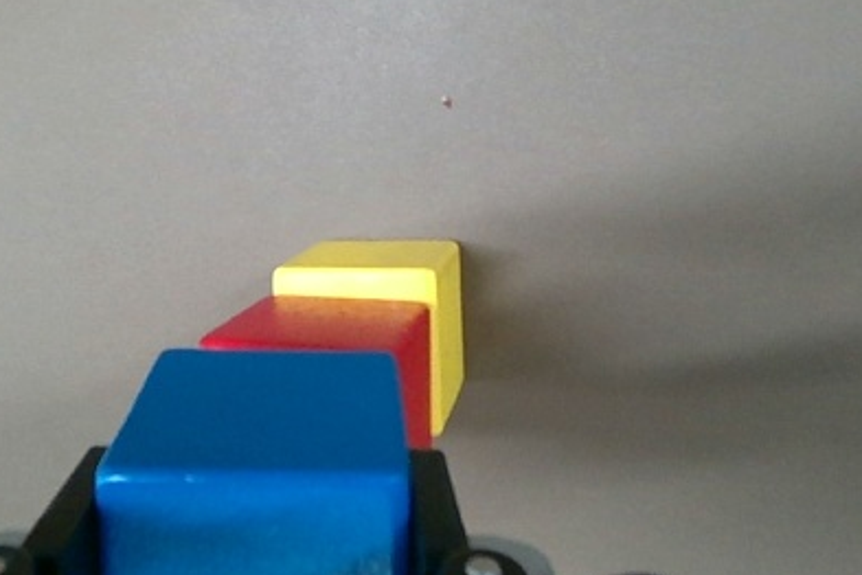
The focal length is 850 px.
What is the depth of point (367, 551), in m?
0.126
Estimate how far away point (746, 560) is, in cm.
26.9
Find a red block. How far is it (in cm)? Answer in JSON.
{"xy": [323, 325], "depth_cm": 20.8}
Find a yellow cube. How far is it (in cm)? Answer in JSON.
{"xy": [371, 271], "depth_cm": 23.9}
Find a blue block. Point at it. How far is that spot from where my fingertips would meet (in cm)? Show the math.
Where the fingertips would meet: pixel (269, 497), depth ≈ 16.4 cm
Blue block: pixel (255, 470), depth ≈ 12.7 cm
Forward = object depth - fingertip depth = 12.7 - 16.4 = -3.7 cm
Right of the fingertips ≈ 0.0 cm
Down from the fingertips ≈ -1.7 cm
Distance = sqrt(forward^2 + right^2 + down^2) = sqrt((-3.7)^2 + 0.0^2 + (-1.7)^2) = 4.1 cm
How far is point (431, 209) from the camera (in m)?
0.286
